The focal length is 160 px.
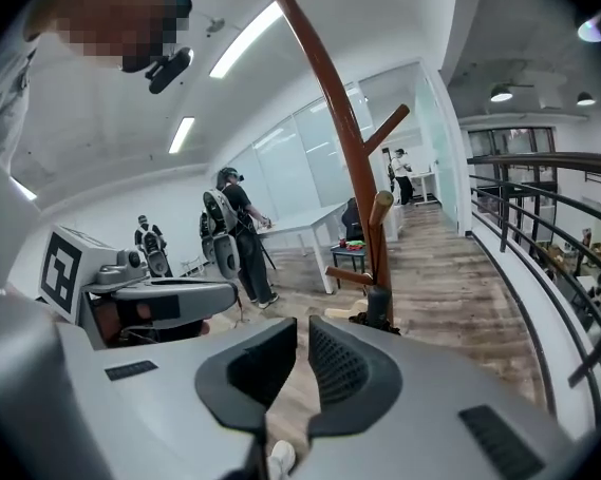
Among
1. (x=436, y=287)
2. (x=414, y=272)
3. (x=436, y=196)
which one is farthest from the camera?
(x=436, y=196)

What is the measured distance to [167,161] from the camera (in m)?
3.37

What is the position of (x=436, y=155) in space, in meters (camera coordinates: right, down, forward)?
(2.282, -1.419, 1.994)

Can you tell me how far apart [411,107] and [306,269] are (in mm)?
4944

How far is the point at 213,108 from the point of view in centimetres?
258.8

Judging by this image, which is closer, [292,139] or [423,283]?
[423,283]

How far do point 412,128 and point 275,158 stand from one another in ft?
12.62

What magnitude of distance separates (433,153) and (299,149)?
2.42 metres

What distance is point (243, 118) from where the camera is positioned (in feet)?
9.45

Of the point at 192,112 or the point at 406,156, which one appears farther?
the point at 406,156

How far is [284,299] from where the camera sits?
6.049ft

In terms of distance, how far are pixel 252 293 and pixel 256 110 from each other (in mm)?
3384

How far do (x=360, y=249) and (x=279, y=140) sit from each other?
8.218 ft

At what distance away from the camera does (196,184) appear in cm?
428.7

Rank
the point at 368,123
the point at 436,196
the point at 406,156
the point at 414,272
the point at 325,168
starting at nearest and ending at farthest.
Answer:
the point at 414,272
the point at 368,123
the point at 325,168
the point at 436,196
the point at 406,156

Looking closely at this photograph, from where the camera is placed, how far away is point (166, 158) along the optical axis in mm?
3310

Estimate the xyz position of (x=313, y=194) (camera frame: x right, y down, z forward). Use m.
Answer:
(0.223, -0.798, 2.729)

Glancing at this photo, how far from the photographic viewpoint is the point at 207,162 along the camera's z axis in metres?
4.17

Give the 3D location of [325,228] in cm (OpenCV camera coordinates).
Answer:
(46.8, -21.4, 290.5)

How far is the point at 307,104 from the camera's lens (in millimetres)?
2107

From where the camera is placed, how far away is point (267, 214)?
355.5cm

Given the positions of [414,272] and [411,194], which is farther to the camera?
[411,194]

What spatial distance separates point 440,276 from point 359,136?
5.572 feet
